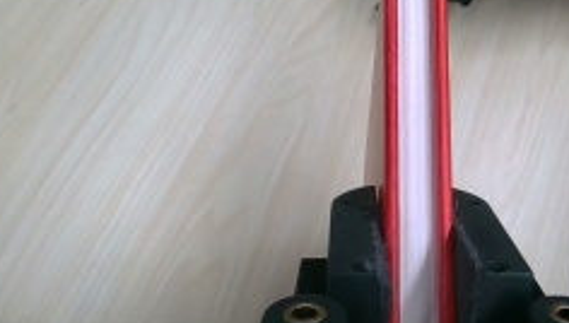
(1) Does the surface at (355, 256) sit beyond the 4 centimeters mark from the camera? True or false?
Solution: true
(2) Does the surface at (304, 128) sit beyond the 29 centimeters mark from the camera? True or false?
Solution: true
(3) Does the surface at (223, 314) sit beyond the 16 centimeters mark from the camera? True or false?
Solution: true
(4) Does the surface at (283, 186) sit beyond the 90 centimeters mark from the camera? True or false?
Solution: false
(5) Does the surface at (273, 292) sit beyond the 10 centimeters mark from the camera? True or false?
Solution: true
(6) Does the surface at (348, 71) sit beyond the 59 centimeters mark from the camera? True or false?
Solution: false
(7) From the camera, how far is the surface at (300, 80), in centimetres? No need to be exact.
Solution: approx. 41 centimeters
(8) how far is it the surface at (300, 80) to the surface at (304, 128)
Report lengths in centimetres. No need to be exact.
Solution: approx. 4 centimeters
